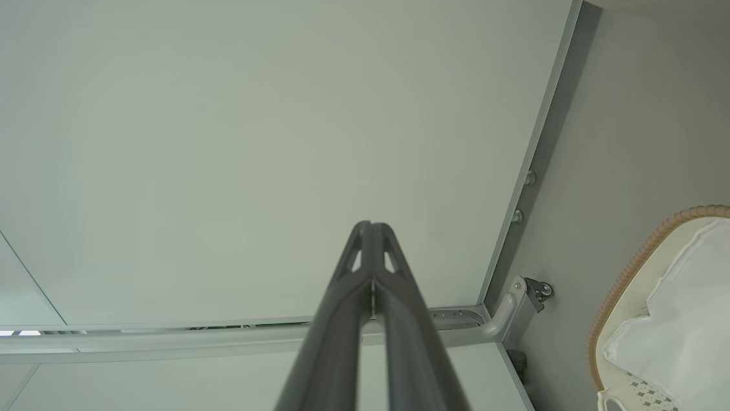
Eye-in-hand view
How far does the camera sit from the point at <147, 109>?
22.4 inches
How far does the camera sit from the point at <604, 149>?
23.0 inches
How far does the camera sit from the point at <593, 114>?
23.9 inches
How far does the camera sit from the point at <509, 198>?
30.1 inches
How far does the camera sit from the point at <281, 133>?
24.8 inches
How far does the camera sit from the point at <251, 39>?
21.2 inches
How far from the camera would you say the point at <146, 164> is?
24.5 inches
